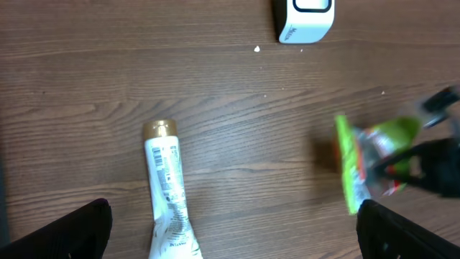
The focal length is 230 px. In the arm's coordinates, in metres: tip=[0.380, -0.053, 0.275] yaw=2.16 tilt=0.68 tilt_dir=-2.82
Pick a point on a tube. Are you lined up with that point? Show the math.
Tube: pixel (175, 243)
Where the gripper would land if it went straight down: (193, 185)
Offset right in the picture ~ -0.025 m
Offset up in the picture ~ -0.073 m
Picture right, in the arm's axes = (cos(yaw), sin(yaw)) = (cos(2.16), sin(2.16)) = (-0.556, 0.831)
Picture up, in the arm's axes = (-sin(yaw), cos(yaw)) = (-0.831, -0.556)
Move = offset right * picture right + offset up * picture up = -0.025 * (-0.556, 0.831) + (-0.073) * (-0.831, -0.556) = (0.075, 0.020) m
Target = tip + move = (0.380, -0.053) + (0.075, 0.020) = (0.455, -0.033) m
Distance to move = sqrt(0.075**2 + 0.020**2) = 0.078 m
Lined up (within 0.02 m)? 0.078 >= 0.02, so no
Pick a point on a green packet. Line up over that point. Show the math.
Green packet: pixel (366, 144)
Where the gripper would land if it went straight down: (193, 185)
Offset right in the picture ~ 0.254 m
Offset up in the picture ~ 0.061 m
Picture right, in the arm's axes = (cos(yaw), sin(yaw)) = (cos(2.16), sin(2.16)) = (-0.556, 0.831)
Picture up, in the arm's axes = (-sin(yaw), cos(yaw)) = (-0.831, -0.556)
Move = offset right * picture right + offset up * picture up = 0.254 * (-0.556, 0.831) + 0.061 * (-0.831, -0.556) = (-0.192, 0.177) m
Target = tip + move = (0.380, -0.053) + (-0.192, 0.177) = (0.188, 0.124) m
Distance to move = sqrt((-0.192)**2 + 0.177**2) = 0.261 m
Lined up to begin with (within 0.02 m)? 0.261 >= 0.02, so no
